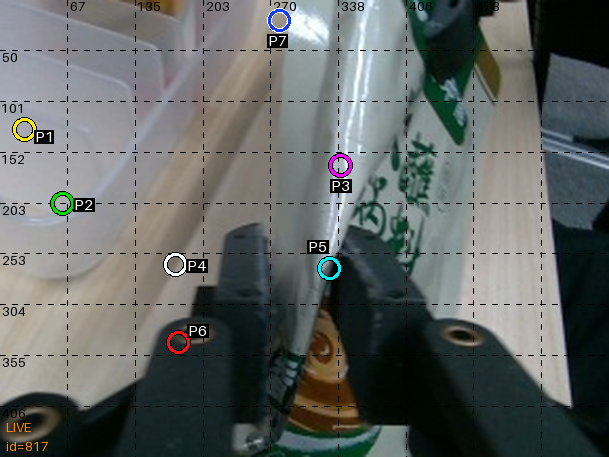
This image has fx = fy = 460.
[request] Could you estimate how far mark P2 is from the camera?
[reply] 0.187 m
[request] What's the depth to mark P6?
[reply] 0.066 m
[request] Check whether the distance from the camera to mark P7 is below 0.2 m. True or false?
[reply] False
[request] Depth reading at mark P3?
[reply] 0.090 m
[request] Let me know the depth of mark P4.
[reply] 0.196 m
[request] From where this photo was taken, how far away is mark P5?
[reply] 0.091 m
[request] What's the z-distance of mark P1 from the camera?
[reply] 0.154 m
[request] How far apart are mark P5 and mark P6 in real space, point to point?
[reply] 0.036 m
